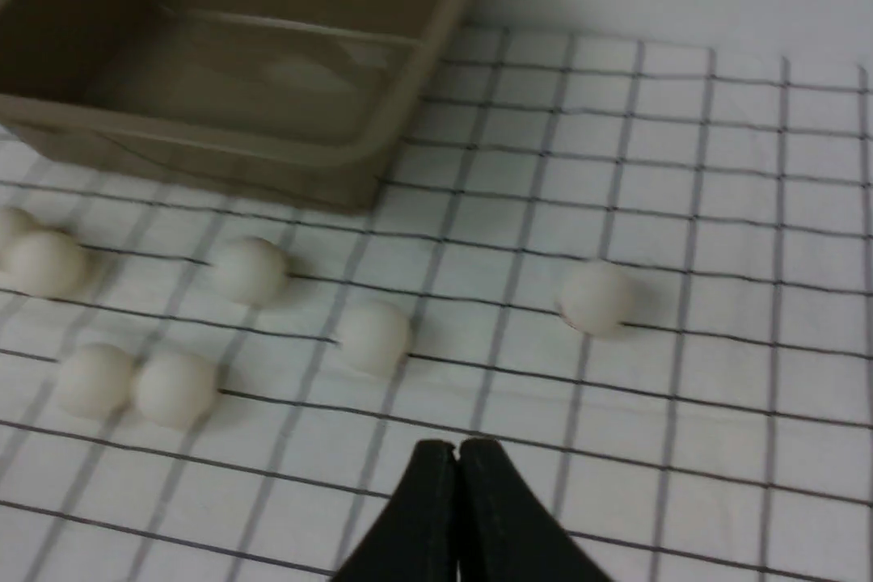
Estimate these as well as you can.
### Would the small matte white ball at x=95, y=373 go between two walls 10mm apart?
no

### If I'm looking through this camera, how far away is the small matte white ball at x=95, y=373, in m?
I'd say 0.356m.

